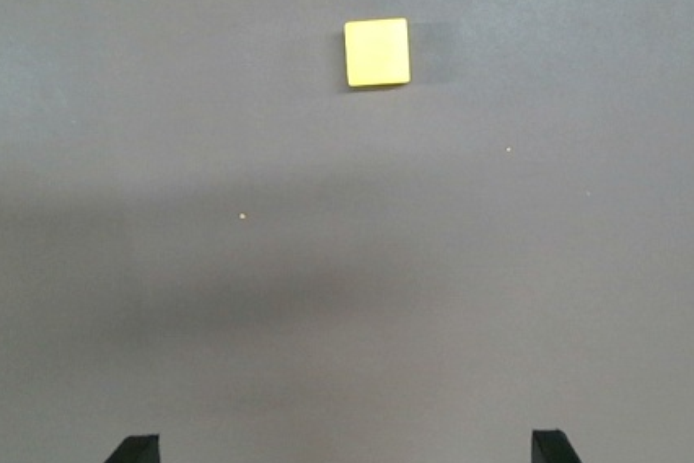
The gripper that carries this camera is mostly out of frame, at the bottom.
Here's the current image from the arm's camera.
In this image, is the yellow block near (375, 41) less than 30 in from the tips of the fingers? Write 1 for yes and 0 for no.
1

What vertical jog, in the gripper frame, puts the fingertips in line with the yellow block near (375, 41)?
up: 6.2 in

